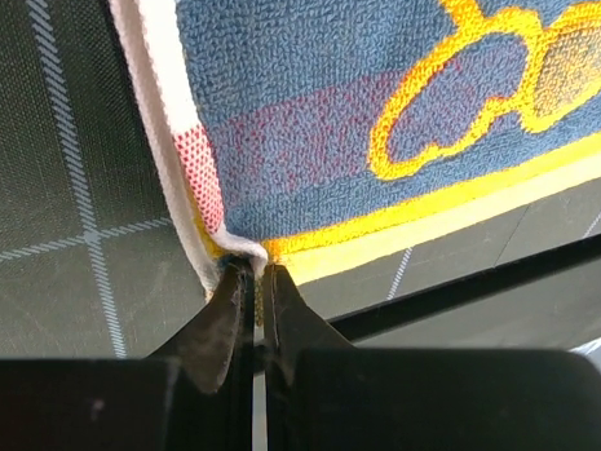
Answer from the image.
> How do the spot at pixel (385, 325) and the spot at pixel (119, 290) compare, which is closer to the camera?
The spot at pixel (119, 290).
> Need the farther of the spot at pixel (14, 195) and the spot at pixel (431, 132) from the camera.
The spot at pixel (431, 132).
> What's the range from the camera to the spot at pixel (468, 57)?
~12.4 centimetres.
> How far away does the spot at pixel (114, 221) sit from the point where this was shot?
~12.0 centimetres.
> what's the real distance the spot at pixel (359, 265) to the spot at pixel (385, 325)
~5.4 centimetres.
